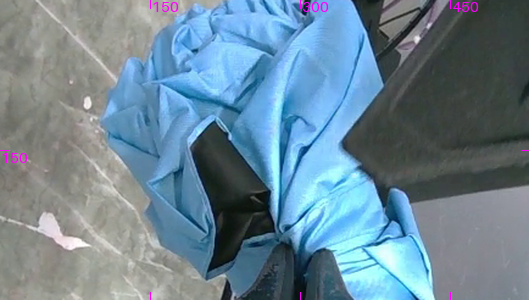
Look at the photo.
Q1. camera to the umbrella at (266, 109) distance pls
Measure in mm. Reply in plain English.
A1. Somewhere near 137 millimetres.

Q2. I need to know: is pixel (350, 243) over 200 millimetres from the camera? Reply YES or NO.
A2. NO

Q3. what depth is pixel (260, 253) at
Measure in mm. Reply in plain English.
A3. Maybe 141 millimetres.

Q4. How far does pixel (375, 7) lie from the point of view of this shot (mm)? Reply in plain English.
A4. The camera is 529 millimetres from pixel (375, 7).

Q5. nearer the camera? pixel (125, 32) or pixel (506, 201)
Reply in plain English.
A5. Closer: pixel (125, 32)

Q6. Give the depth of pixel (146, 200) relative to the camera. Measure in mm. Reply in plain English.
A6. That's 364 millimetres.

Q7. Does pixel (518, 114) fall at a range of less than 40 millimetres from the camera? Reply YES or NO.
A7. NO

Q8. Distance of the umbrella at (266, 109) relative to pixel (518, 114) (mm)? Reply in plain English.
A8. They're about 63 millimetres apart.

